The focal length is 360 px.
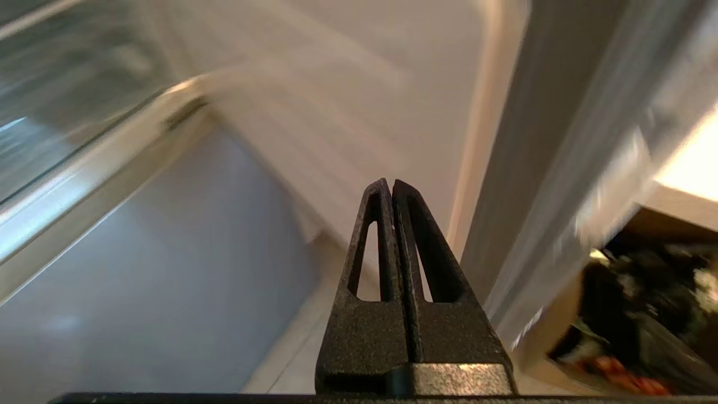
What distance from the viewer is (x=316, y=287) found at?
4.064 feet

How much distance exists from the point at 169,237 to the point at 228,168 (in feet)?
0.559

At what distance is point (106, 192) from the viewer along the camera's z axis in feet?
1.773

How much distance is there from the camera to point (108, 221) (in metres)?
0.539

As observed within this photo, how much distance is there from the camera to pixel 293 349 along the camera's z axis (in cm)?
114.5

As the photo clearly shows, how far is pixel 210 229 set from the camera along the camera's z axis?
0.735 metres

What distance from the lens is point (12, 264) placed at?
1.529 feet

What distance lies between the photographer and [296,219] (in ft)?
3.345

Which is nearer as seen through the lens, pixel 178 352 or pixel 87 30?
pixel 87 30

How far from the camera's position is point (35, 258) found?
1.570 ft

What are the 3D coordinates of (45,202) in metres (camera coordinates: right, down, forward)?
(-0.461, -0.002, 0.516)

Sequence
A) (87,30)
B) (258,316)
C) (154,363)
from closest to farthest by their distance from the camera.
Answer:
(87,30) → (154,363) → (258,316)

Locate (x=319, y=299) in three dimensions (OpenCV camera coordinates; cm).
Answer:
(-14.0, 32.5, 121.2)

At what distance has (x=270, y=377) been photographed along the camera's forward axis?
3.676ft

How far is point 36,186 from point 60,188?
1.03 inches

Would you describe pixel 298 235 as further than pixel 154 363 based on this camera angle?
Yes

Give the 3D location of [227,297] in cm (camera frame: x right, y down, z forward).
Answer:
(-32.1, 22.4, 85.9)

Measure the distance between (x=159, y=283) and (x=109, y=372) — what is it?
173 millimetres

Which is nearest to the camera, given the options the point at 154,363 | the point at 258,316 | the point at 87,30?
the point at 87,30

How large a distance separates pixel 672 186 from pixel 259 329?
99.7 centimetres

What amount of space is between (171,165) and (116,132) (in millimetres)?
93

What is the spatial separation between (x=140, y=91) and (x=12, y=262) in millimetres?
305
